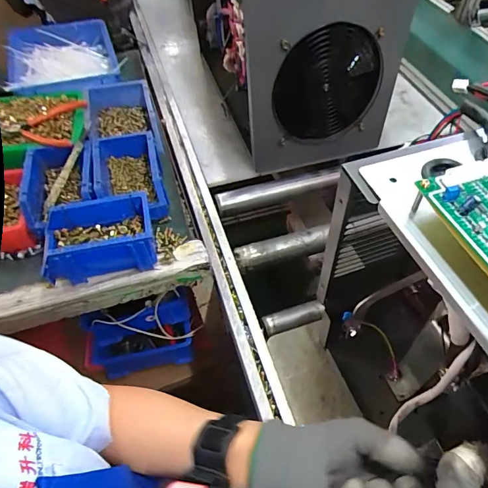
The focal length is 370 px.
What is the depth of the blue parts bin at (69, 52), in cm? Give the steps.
Opposite edges: (7, 63), (115, 52)
Actual size ≈ 24.7 cm
Apparent size = √((115 − 7)² + (63 − 52)²) = 109 px
Distance = focal length × actual size ÷ apparent size = 370 × 24.7 ÷ 109 = 83.8 cm
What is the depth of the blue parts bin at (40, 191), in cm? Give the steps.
Opposite edges: (42, 147), (42, 240)
Actual size ≈ 15.9 cm
Apparent size = 240 − 147 = 93 px
Distance = focal length × actual size ÷ apparent size = 370 × 15.9 ÷ 93 = 63.3 cm
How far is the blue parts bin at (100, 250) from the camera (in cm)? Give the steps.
Opposite edges: (43, 250), (153, 229)
Actual size ≈ 17.0 cm
Apparent size = √((153 − 43)² + (250 − 229)²) = 112 px
Distance = focal length × actual size ÷ apparent size = 370 × 17.0 ÷ 112 = 56.2 cm
